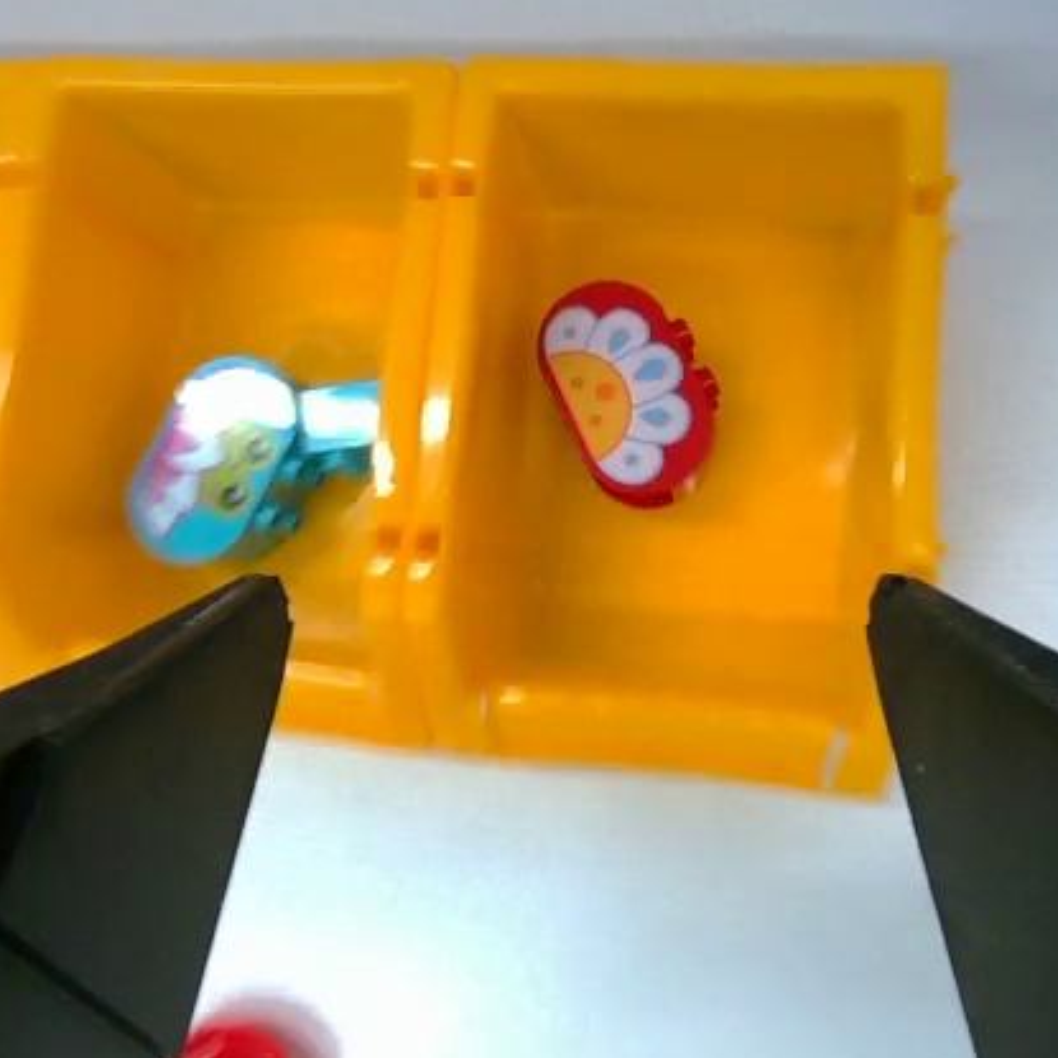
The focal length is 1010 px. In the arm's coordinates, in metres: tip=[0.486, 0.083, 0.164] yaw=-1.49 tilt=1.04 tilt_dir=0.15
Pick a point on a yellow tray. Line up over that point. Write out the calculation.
Yellow tray: at (16, 246)
Spot straight below the gripper: (644, 619)
Error right in the picture ≈ -0.158 m
Error up in the picture ≈ 0.096 m
Picture right, in the arm's axes = (cos(yaw), sin(yaw)) = (cos(-1.49), sin(-1.49)) = (0.081, -0.997)
Picture up, in the arm's axes = (-sin(yaw), cos(yaw)) = (0.997, 0.081)
Move = error right * picture right + error up * picture up = -0.158 * (0.081, -0.997) + 0.096 * (0.997, 0.081) = (0.083, 0.165) m
Goal = tip + move = (0.486, 0.083) + (0.083, 0.165) = (0.569, 0.248) m
Distance to move = sqrt(0.083^2 + 0.165^2) = 0.185 m
Lined up to begin with (within 0.02 m)? 0.185 >= 0.02, so no
